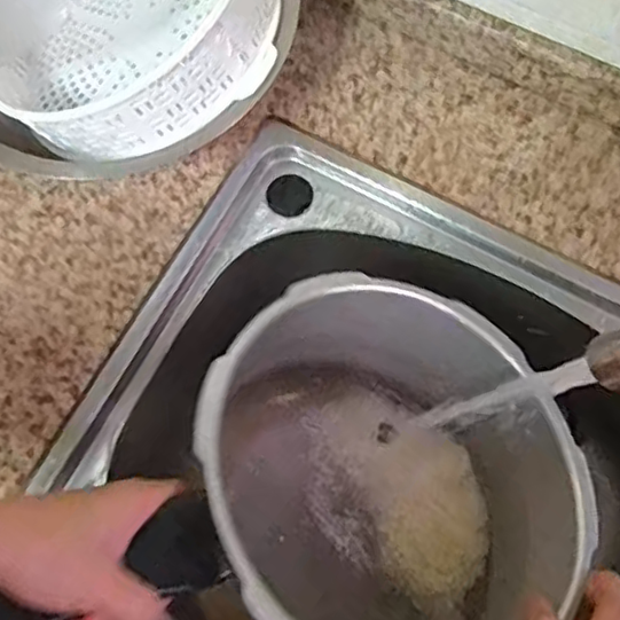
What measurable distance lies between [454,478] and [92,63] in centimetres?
44.6

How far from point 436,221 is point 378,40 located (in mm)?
175

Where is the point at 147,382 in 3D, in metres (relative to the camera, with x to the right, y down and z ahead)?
(-0.124, 0.051, 0.553)

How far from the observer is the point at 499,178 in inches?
22.11

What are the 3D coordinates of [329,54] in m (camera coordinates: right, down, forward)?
(0.017, -0.226, 0.596)

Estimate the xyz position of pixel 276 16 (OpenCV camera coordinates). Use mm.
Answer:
(-25, -224, 512)

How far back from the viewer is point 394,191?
0.567 meters

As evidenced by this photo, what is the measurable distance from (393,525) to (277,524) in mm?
97

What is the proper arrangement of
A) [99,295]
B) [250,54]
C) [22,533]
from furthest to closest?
[99,295] > [250,54] > [22,533]

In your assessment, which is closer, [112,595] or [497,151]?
[112,595]

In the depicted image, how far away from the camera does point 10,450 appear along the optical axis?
0.524 meters

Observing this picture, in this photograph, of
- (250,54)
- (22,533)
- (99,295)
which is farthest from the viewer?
(99,295)

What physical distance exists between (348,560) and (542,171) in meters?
0.336

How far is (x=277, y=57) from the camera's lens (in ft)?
1.644

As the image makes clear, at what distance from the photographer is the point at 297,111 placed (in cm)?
58.6

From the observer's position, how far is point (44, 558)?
0.355 m

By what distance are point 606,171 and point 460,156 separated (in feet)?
0.385

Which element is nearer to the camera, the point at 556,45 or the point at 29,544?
the point at 29,544

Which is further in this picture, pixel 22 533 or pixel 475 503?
pixel 475 503

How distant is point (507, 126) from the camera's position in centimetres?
57.1

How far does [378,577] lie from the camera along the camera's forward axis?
0.564 metres

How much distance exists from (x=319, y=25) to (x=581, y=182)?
0.862ft

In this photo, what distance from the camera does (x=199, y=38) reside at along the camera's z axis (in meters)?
0.453
